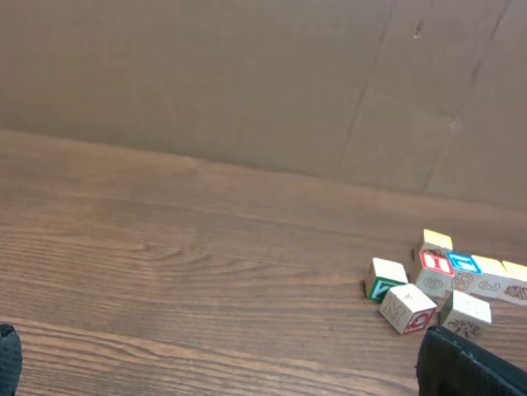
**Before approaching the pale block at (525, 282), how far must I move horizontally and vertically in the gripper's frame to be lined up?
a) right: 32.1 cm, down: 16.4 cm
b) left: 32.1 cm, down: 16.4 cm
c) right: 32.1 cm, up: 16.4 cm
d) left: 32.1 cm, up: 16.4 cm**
a

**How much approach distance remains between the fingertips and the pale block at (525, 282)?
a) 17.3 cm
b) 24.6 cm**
b

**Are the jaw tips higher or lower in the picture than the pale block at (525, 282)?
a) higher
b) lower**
b

